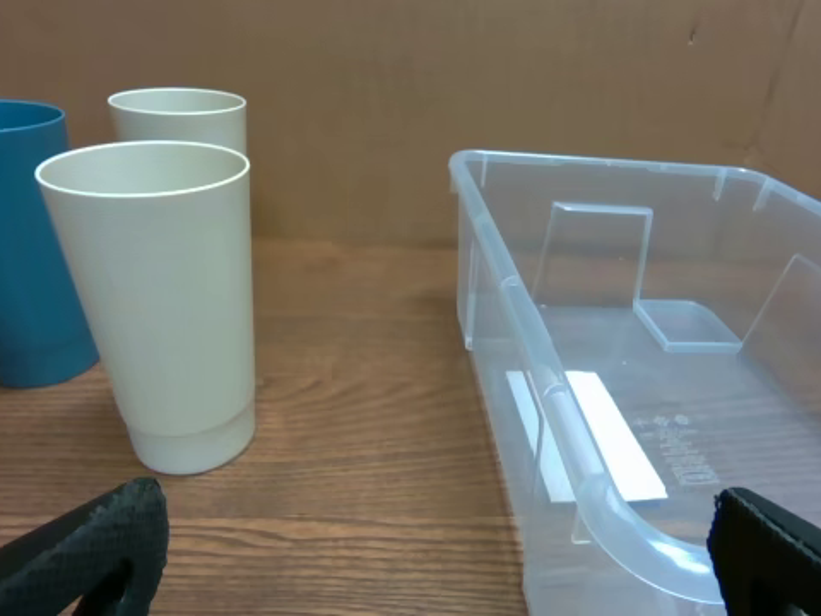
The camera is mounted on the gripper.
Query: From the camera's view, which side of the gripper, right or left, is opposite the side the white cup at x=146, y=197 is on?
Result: right
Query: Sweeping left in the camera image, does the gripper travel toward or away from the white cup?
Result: toward
